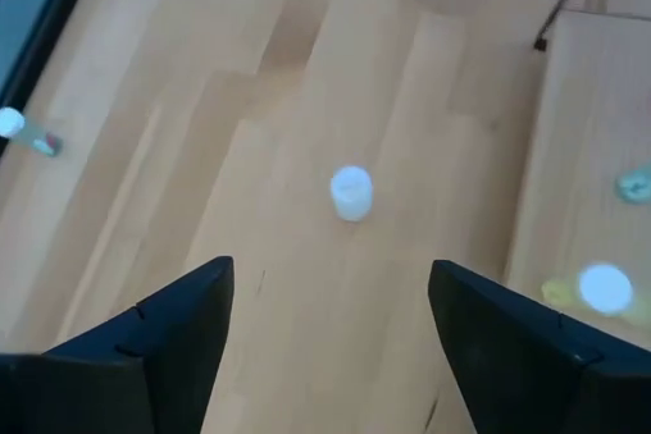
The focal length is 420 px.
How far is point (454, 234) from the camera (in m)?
0.355
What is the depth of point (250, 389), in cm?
35.1
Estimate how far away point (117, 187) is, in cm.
41.4
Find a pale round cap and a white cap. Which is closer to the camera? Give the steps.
Pale round cap: at (606, 291), depth ≈ 23.2 cm
White cap: at (8, 119), depth ≈ 37.6 cm
Comparison: 23.2 < 37.6
Closer: pale round cap
